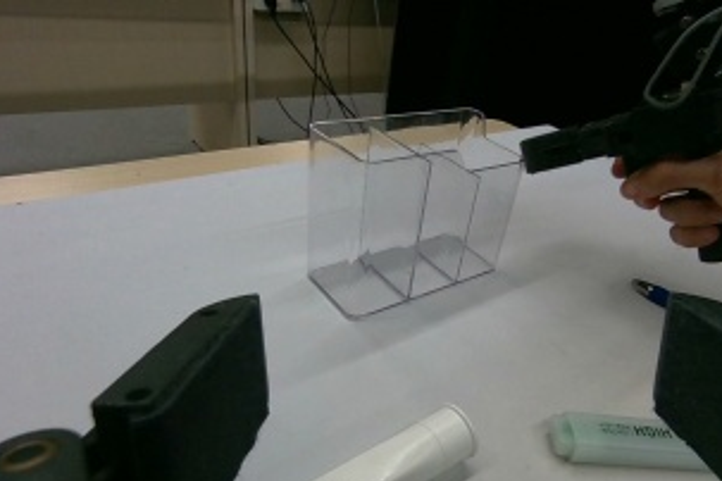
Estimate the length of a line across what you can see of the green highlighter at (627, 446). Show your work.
Actual size ≈ 2.3 cm
Opposite edges: (626, 465), (630, 418)
Apparent size = √((630 − 626)² + (465 − 418)²) = 47 px
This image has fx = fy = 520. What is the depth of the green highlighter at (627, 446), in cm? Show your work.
Distance from the camera = focal length × actual size ÷ apparent size = 520 × 2.3 ÷ 47 = 25.4 cm
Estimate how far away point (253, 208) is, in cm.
40.8
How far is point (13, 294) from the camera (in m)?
0.286
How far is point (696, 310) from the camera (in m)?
0.084
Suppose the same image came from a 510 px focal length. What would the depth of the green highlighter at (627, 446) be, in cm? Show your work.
Distance from the camera = focal length × actual size ÷ apparent size = 510 × 2.3 ÷ 47 = 25.0 cm
